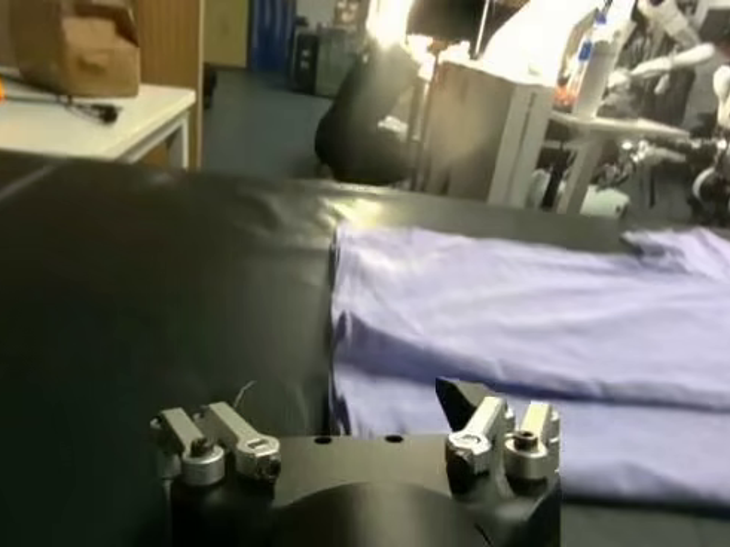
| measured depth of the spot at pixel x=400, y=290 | 15.5 inches |
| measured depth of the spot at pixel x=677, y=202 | 150.5 inches |
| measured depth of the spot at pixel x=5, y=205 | 16.8 inches |
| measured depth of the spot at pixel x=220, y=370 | 11.2 inches |
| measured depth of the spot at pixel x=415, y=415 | 10.8 inches |
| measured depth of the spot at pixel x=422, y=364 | 12.2 inches |
